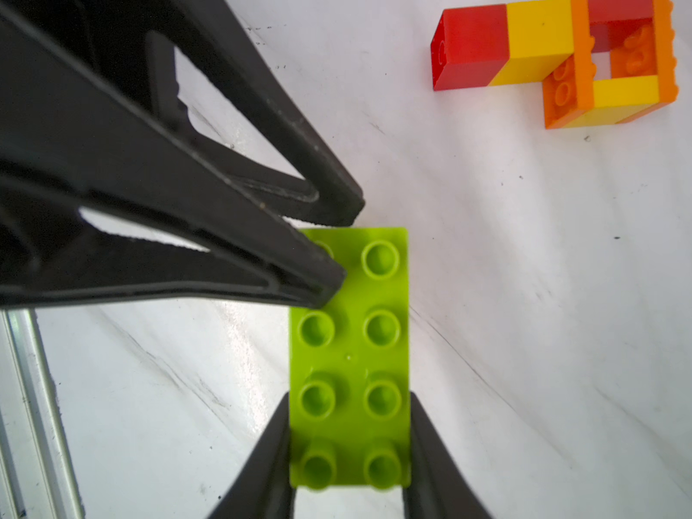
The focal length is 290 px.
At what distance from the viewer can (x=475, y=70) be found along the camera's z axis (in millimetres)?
181

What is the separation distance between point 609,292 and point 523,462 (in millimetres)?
127

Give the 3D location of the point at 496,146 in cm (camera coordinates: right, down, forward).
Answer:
(10.7, -7.5, 20.3)

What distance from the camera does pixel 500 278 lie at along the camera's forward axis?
0.205 meters

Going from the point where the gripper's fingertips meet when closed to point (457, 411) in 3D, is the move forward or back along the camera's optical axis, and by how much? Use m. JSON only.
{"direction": "forward", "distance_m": 0.112}

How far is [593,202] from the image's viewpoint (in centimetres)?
20.2

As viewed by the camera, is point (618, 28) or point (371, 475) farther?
point (618, 28)

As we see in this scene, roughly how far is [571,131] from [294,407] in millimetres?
245

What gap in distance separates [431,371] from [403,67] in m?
0.204

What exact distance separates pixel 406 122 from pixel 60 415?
12.95 inches

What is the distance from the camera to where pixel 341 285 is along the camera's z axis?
0.070 metres

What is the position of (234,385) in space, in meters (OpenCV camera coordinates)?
(-0.082, 0.086, 0.216)

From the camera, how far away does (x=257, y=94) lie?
0.207 feet

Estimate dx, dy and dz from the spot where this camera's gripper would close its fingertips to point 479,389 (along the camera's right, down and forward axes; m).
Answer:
(0.094, 0.038, 0.111)

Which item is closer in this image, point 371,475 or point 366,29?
point 371,475

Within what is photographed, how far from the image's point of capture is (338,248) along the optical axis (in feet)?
0.255

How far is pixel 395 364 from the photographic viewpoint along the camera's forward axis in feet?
0.246

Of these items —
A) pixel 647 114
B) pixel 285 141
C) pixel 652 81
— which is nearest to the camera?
pixel 285 141

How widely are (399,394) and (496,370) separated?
17.0 centimetres

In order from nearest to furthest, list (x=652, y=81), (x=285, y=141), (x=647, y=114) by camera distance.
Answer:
(x=285, y=141), (x=652, y=81), (x=647, y=114)

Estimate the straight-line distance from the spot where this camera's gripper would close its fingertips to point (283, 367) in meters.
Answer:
0.129

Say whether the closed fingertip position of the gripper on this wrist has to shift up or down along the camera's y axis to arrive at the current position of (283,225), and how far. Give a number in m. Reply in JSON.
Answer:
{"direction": "up", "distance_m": 0.054}

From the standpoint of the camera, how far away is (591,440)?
20.6cm

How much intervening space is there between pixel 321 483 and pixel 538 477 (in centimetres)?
21.7

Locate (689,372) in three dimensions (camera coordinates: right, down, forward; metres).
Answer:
(0.239, 0.073, 0.202)

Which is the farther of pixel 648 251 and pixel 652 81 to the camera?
pixel 648 251

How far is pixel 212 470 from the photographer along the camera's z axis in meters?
0.219
